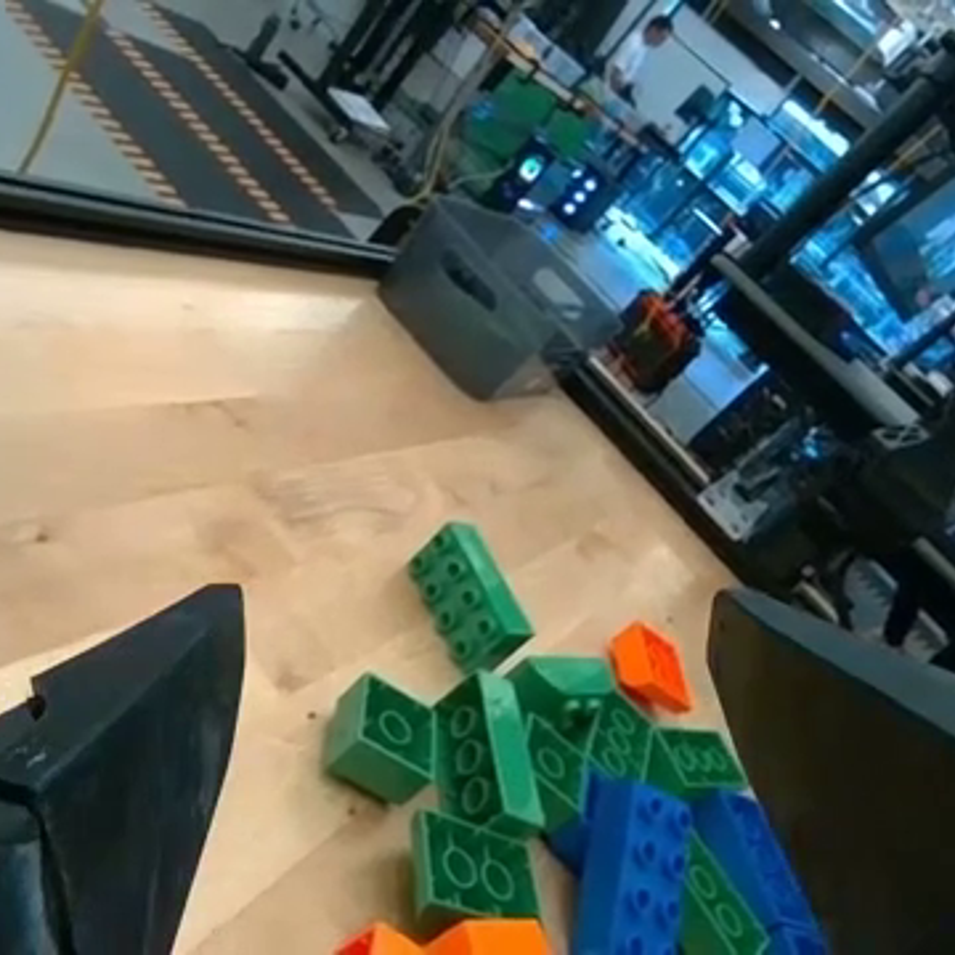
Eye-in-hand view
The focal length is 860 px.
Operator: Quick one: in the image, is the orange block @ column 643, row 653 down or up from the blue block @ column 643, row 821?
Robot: up
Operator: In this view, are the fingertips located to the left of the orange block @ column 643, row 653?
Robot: yep
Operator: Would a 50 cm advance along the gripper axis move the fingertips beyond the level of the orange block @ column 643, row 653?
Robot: yep
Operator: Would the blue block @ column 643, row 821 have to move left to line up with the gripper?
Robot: yep
